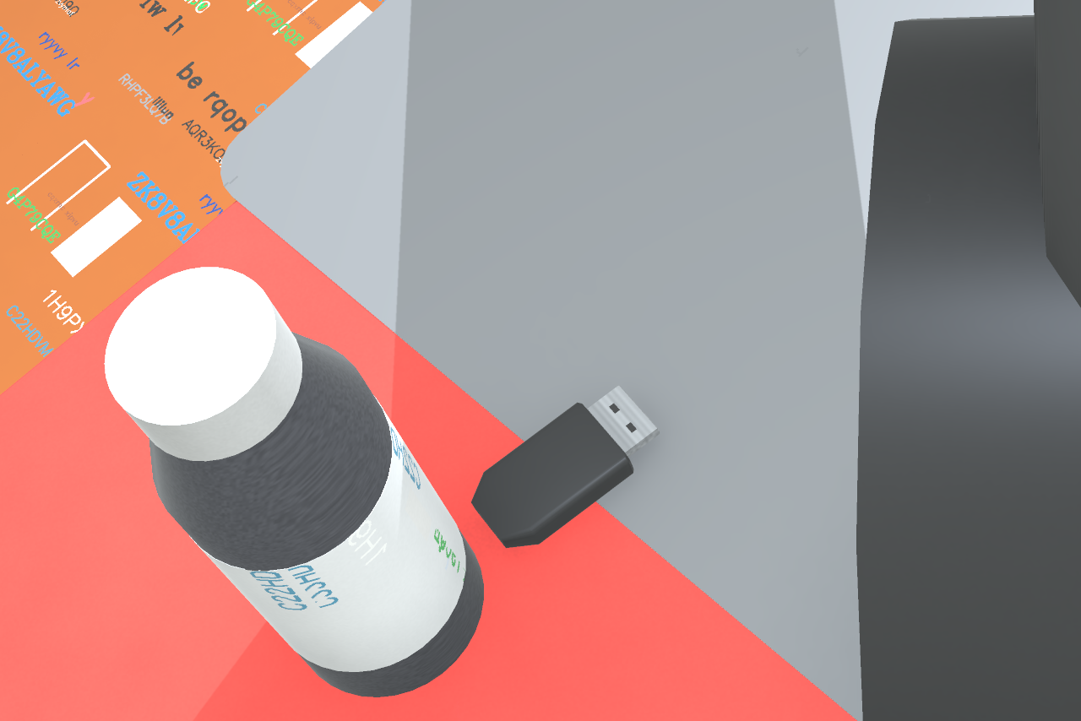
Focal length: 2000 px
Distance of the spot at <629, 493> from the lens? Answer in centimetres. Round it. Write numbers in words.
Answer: forty-two centimetres
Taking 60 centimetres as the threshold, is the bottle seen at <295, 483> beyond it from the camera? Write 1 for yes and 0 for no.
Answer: 0
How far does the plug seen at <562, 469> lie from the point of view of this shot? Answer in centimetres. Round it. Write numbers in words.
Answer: forty-two centimetres
